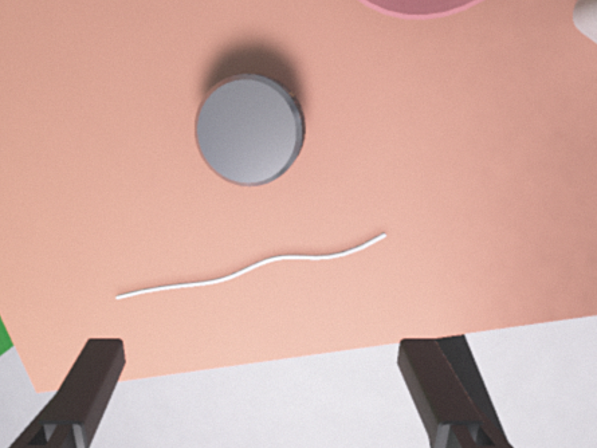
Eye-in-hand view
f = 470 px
**Question:** i need the depth for the surface at (78, 99)
**Answer:** It's about 39.9 centimeters away.

**Question:** Give me the depth of the surface at (463, 217).
**Answer:** 38.9 centimeters or so.

**Question:** dist the can at (250, 129) to the surface at (78, 99)?
**Answer:** They're about 16.7 centimeters apart.

**Question:** need distance the surface at (389, 61) to the surface at (2, 326)
**Answer:** Around 67.8 centimeters, point to point.

**Question:** What depth does the camera see the can at (250, 129) at?
**Answer:** Approximately 35.3 centimeters.

**Question:** Please tell me the depth of the surface at (319, 346) as seen from the camera.
**Answer:** Roughly 44.0 centimeters from the viewpoint.

**Question:** Estimate, in the real 3D scene, the distance from the surface at (319, 346) to the surface at (529, 404).
**Answer:** approx 93.5 centimeters

